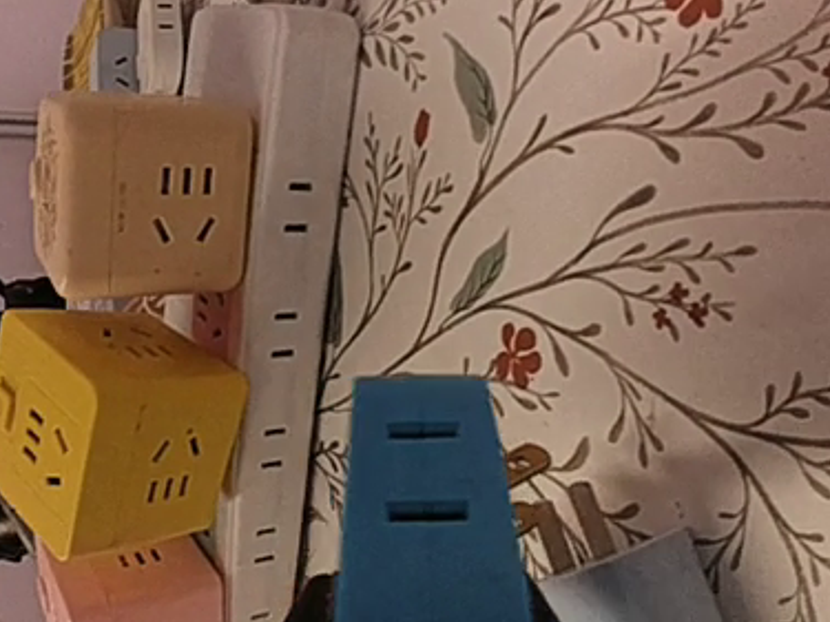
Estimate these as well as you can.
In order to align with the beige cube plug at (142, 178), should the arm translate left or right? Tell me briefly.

I'm going with left.

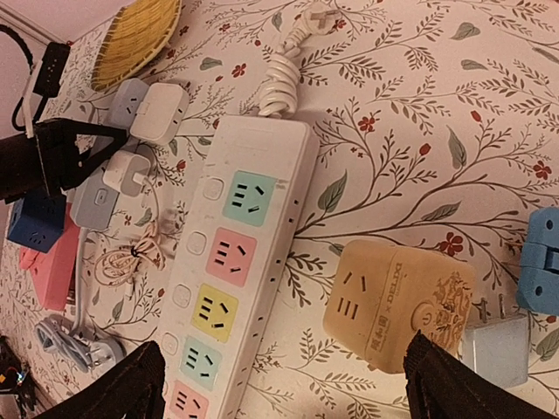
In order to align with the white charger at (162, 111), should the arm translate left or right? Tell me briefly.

I'm going with left.

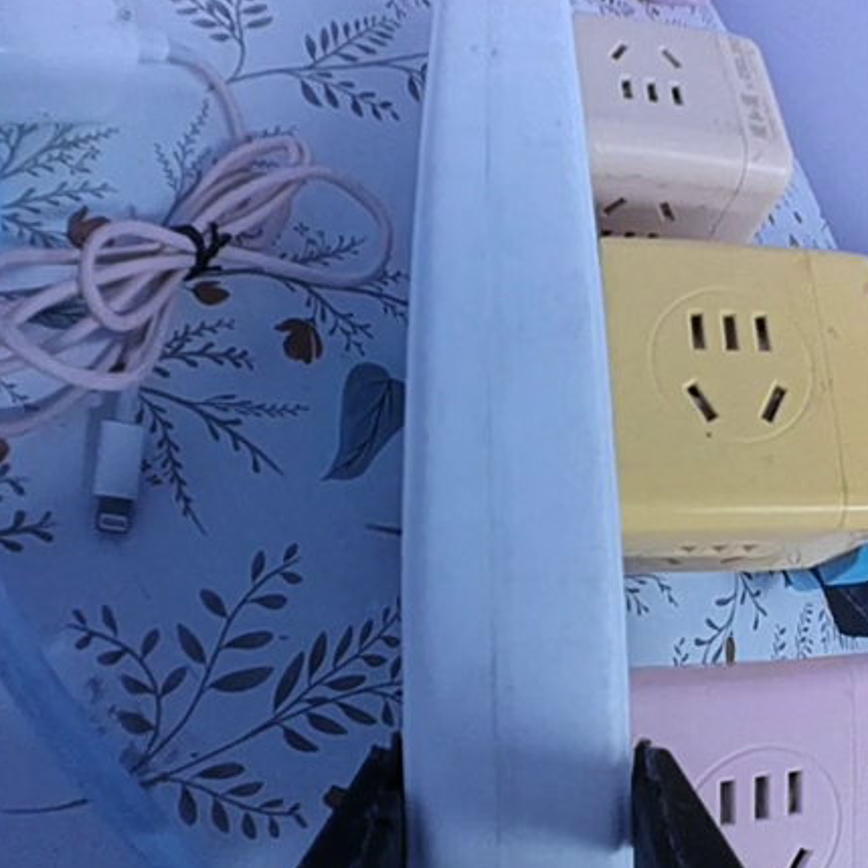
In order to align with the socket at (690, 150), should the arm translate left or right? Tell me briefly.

I'm going with right.

